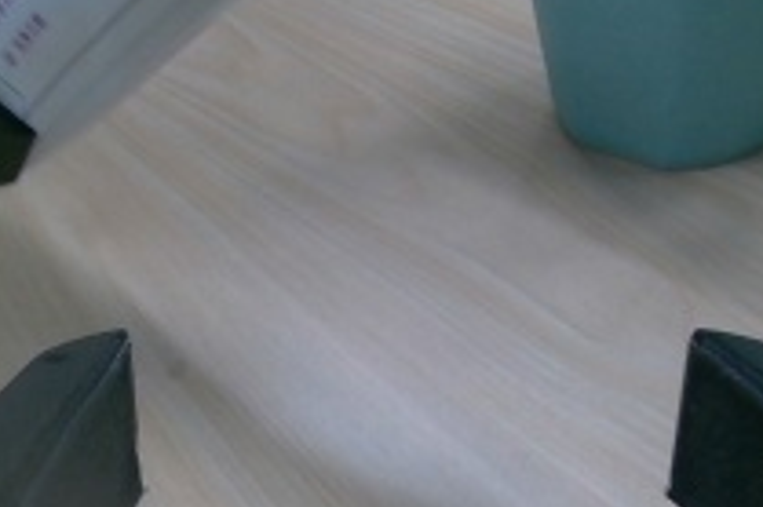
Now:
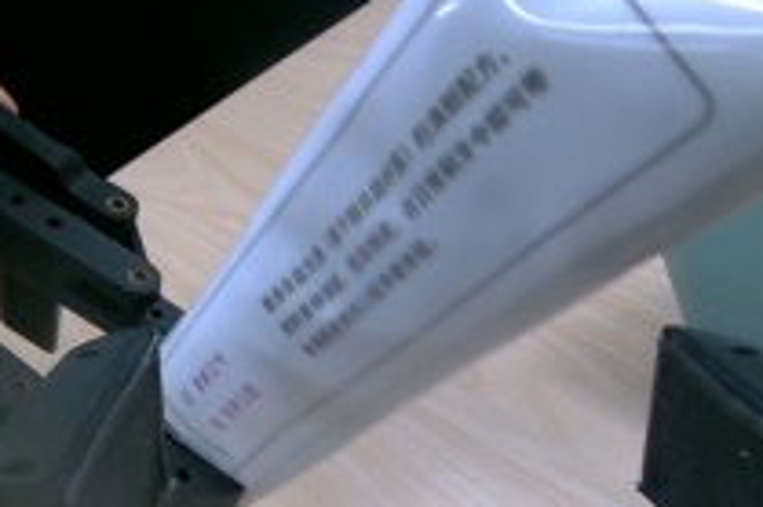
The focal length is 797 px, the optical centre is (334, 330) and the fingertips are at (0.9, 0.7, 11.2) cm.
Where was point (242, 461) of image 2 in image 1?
[33, 102]
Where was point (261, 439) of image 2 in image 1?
[50, 77]
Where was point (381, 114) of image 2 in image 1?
out of view
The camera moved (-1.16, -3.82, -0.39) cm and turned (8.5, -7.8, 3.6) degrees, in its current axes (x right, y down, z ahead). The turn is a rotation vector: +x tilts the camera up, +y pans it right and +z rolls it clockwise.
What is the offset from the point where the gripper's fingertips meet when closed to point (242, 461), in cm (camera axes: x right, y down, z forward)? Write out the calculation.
Match in image 1: (33, 102)
Lens distortion: small
Without the rotation = (33, 102) rotated by (-8.5, 7.8, -3.6) degrees = (149, 247)
Shift in y = 247 - 461 = -214 px
Pixels from centre = 247 - 330 = -83 px
Depth = (focal length * move down - pixels from centre * move ahead) / shift = (797 * (-3.82) - (-83) * (-0.39)) / (-214) = (-3044.54 - 32.37) / (-214) = -3076.91 / (-214) = 14.4 cm
Right of the camera = (x - centre x) * depth / focal length = (242 - 334) * 14.4 / 797 = -1.7 cm
Down from the camera = (y - centre y) * depth / focal length = (461 - 330) * 14.4 / 797 = 2.4 cm
Offset = (right, down, depth) - fingertips = (-1.7, 2.4, 14.4) - (0.9, 0.7, 11.2) = (-2.6, 1.7, 3.2) cm
Between the fingers? no
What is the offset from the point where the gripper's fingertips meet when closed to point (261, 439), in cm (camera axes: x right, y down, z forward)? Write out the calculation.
Match in image 1: (50, 77)
Lens distortion: small
Without the rotation = (50, 77) rotated by (-8.5, 7.8, -3.6) degrees = (164, 223)
Shift in y = 223 - 439 = -216 px
Pixels from centre = 223 - 330 = -107 px
Depth = (focal length * move down - pixels from centre * move ahead) / shift = (797 * (-3.82) - (-107) * (-0.39)) / (-216) = (-3044.54 - 41.73) / (-216) = -3086.27 / (-216) = 14.3 cm
Right of the camera = (x - centre x) * depth / focal length = (261 - 334) * 14.3 / 797 = -1.3 cm
Down from the camera = (y - centre y) * depth / focal length = (439 - 330) * 14.3 / 797 = 2.0 cm
Offset = (right, down, depth) - fingertips = (-1.3, 2.0, 14.3) - (0.9, 0.7, 11.2) = (-2.2, 1.3, 3.1) cm
Between the fingers? no
